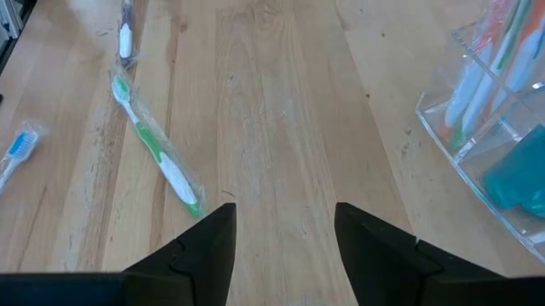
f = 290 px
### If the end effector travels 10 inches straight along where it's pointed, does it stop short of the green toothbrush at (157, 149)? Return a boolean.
False

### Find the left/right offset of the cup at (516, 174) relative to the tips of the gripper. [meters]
Right 0.153 meters.

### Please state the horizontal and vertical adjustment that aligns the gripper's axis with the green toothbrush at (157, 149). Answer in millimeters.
Left 101 millimeters; down 25 millimeters.

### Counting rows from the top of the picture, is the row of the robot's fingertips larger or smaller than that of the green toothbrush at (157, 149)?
Larger.

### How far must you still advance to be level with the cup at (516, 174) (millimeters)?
73 millimeters.

